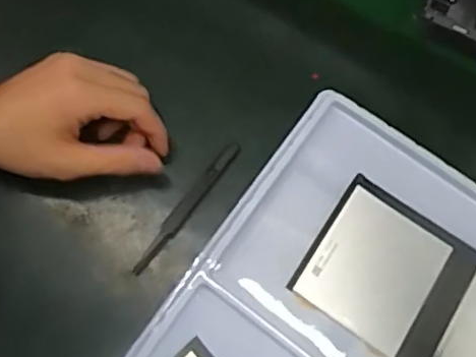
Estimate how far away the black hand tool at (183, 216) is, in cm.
43.8
